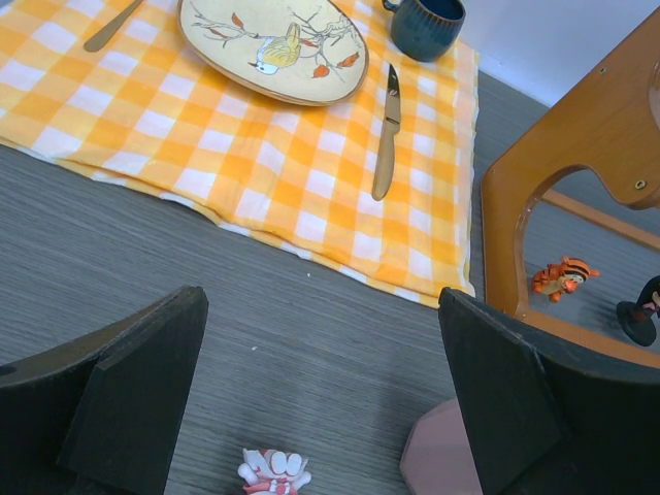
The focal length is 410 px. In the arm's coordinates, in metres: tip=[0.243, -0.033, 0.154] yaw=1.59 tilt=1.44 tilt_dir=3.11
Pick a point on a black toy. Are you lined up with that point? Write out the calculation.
Black toy: at (635, 322)
Where the gripper would land if lowered straight down: (248, 385)
Error right in the picture ≈ 0.366 m
Error up in the picture ≈ 0.079 m
Picture right, in the arm's axes = (cos(yaw), sin(yaw)) = (cos(1.59), sin(1.59)) = (-0.019, 1.000)
Picture up, in the arm's axes = (-sin(yaw), cos(yaw)) = (-1.000, -0.019)
Move = error right × picture right + error up × picture up = 0.366 × (-0.019, 1.000) + 0.079 × (-1.000, -0.019) = (-0.086, 0.364) m
New position = tip + move = (0.243, -0.033) + (-0.086, 0.364) = (0.157, 0.331) m
Distance to move = √((-0.086)² + 0.364²) = 0.374 m
Lined up (within 0.02 m)? 0.374 ≥ 0.02, so no
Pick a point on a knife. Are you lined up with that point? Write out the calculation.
Knife: at (384, 174)
Where the gripper would land if lowered straight down: (248, 385)
Error right in the picture ≈ 0.110 m
Error up in the picture ≈ 0.204 m
Picture right, in the arm's axes = (cos(yaw), sin(yaw)) = (cos(1.59), sin(1.59)) = (-0.019, 1.000)
Picture up, in the arm's axes = (-sin(yaw), cos(yaw)) = (-1.000, -0.019)
Move = error right × picture right + error up × picture up = 0.110 × (-0.019, 1.000) + 0.204 × (-1.000, -0.019) = (-0.206, 0.106) m
New position = tip + move = (0.243, -0.033) + (-0.206, 0.106) = (0.037, 0.073) m
Distance to move = √((-0.206)² + 0.106²) = 0.232 m
Lined up (within 0.02 m)? 0.232 ≥ 0.02, so no
